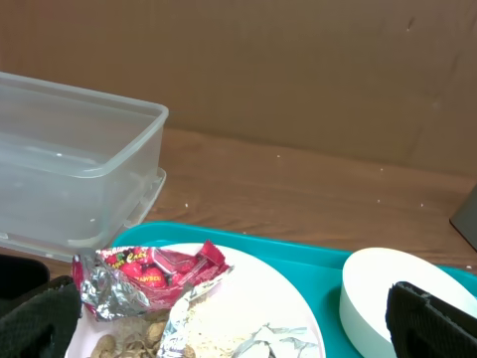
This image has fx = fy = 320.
approach-axis distance from the gripper tips to the white bowl located at (x=378, y=268)	16.1cm
jaw tip to the foil wrapper located at (x=280, y=342) distance	14.1cm
approach-axis distance from the gripper tips to the white plate located at (x=256, y=284)	15.6cm
sideways move to the white plate located at (x=256, y=284)	right by 2.1cm
